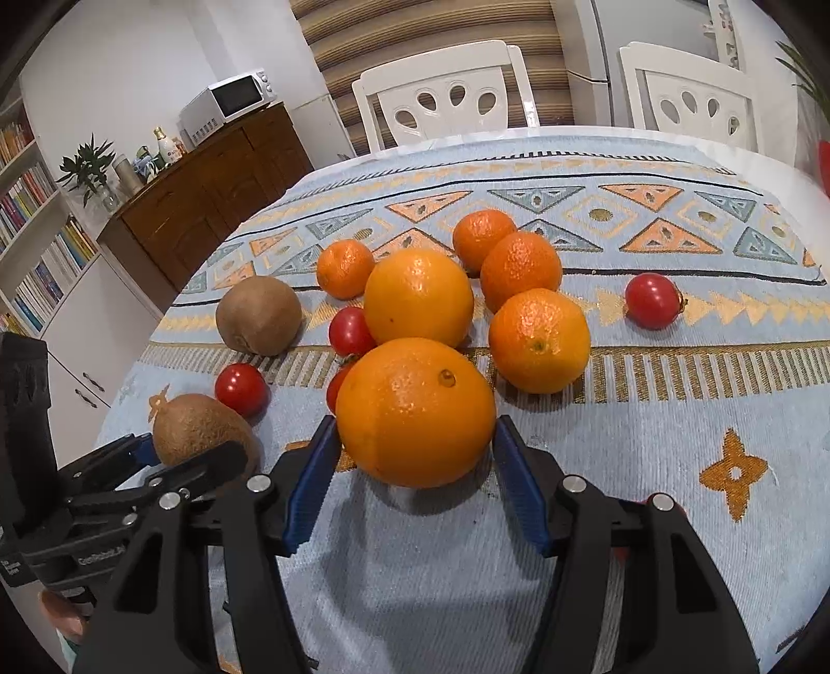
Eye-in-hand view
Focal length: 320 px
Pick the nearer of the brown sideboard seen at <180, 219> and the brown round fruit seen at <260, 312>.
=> the brown round fruit
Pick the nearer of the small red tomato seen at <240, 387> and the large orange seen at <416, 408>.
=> the large orange
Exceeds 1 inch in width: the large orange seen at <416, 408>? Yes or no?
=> yes
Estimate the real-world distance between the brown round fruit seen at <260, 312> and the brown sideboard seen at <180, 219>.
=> 1200 millimetres
